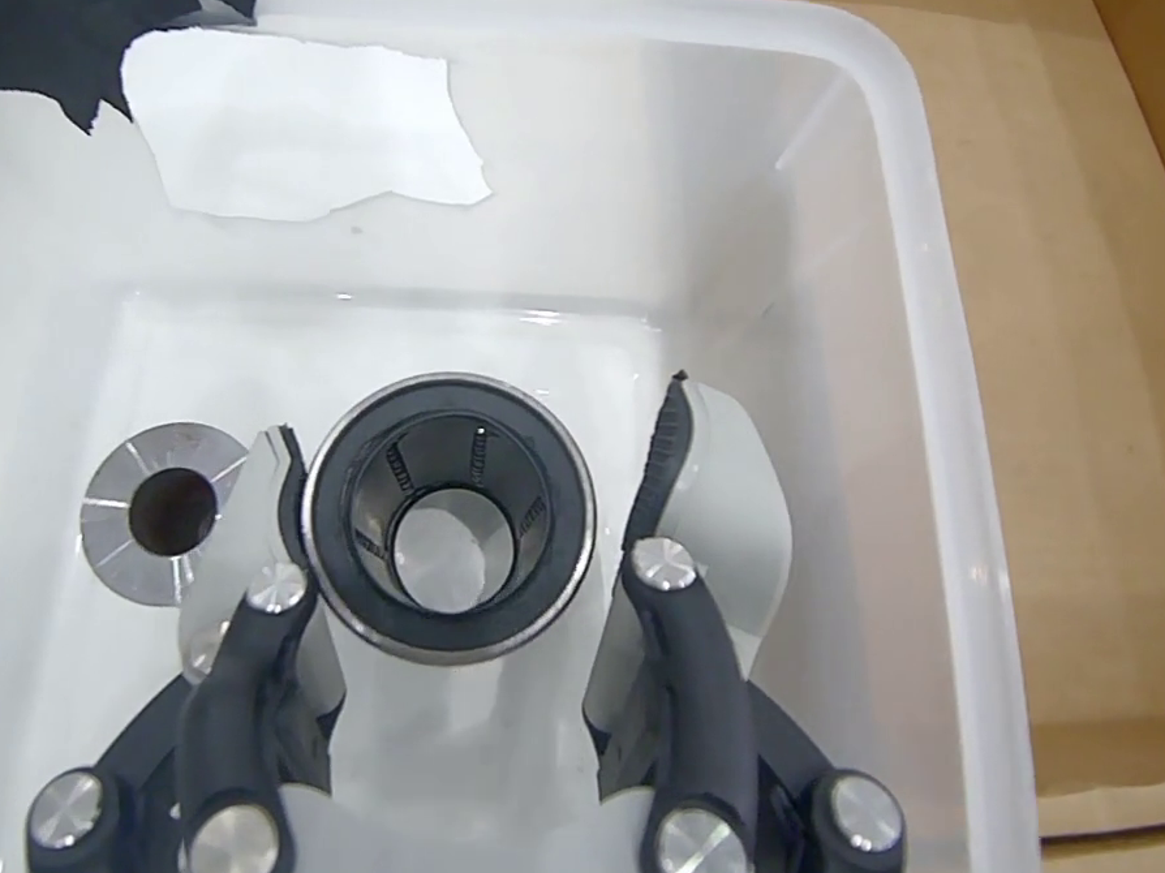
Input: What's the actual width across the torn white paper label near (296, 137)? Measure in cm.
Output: 7.1
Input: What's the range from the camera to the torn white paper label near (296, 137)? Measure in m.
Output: 0.137
